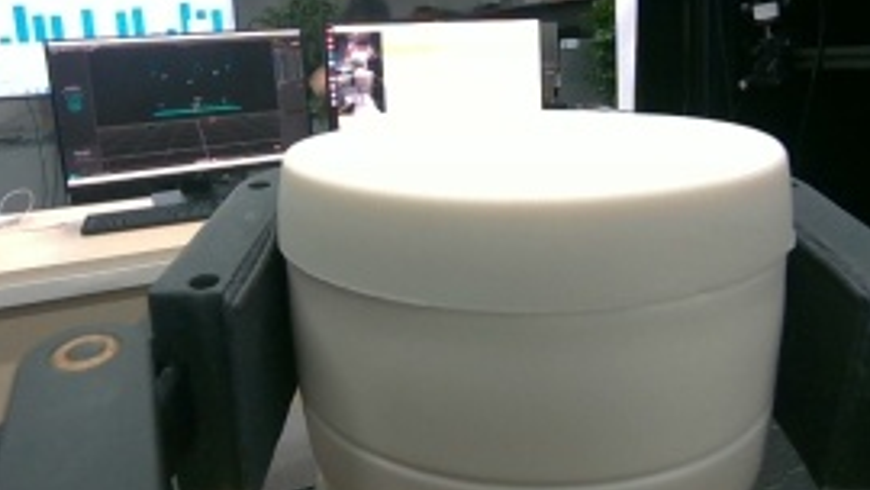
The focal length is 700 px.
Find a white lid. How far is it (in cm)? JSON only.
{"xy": [536, 243], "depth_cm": 6.1}
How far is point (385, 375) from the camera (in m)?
0.069
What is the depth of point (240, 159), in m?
1.692
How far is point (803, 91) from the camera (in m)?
1.191
